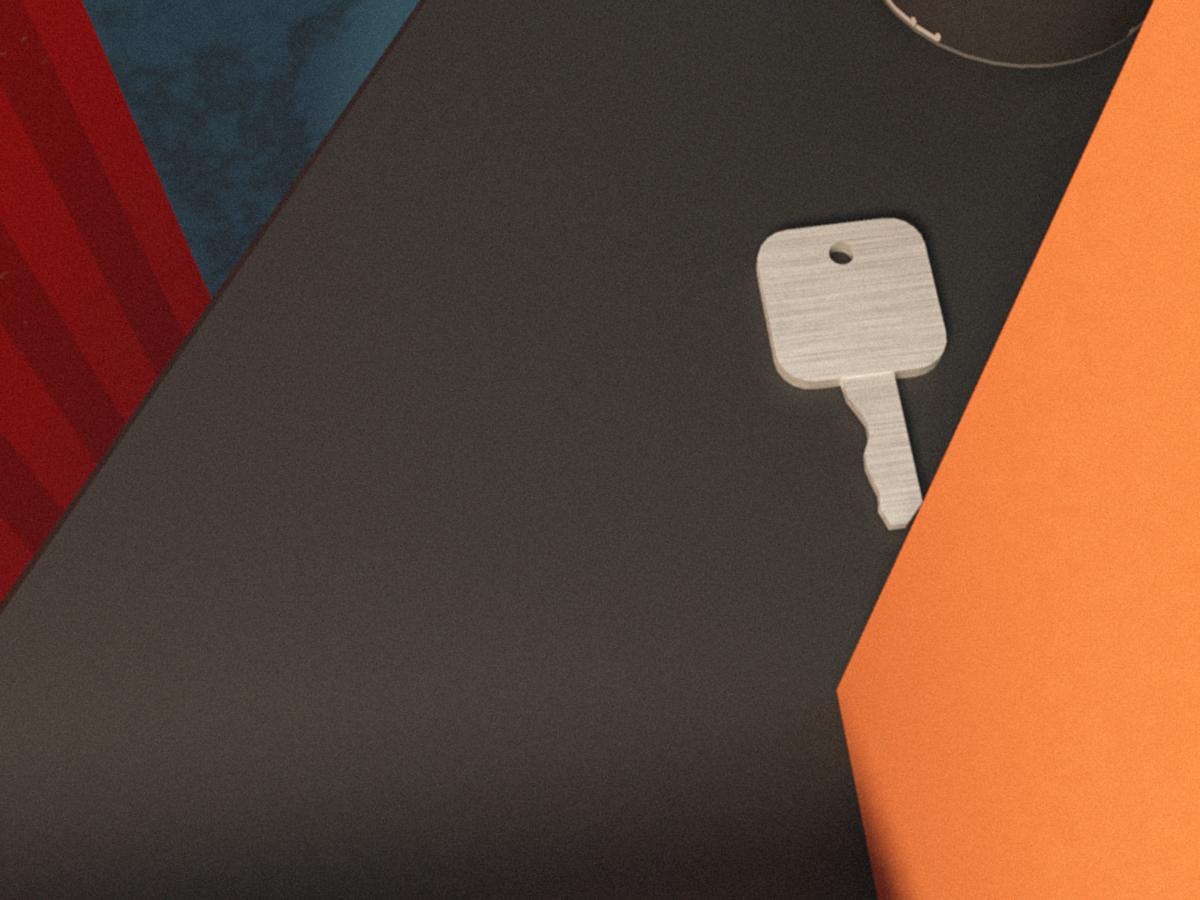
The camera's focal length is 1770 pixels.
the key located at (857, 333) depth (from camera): 26.9 cm
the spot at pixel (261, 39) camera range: 127.0 cm
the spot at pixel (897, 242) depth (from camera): 27.5 cm
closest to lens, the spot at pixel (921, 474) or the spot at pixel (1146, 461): the spot at pixel (1146, 461)
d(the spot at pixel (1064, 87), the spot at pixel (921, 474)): 7.4 cm
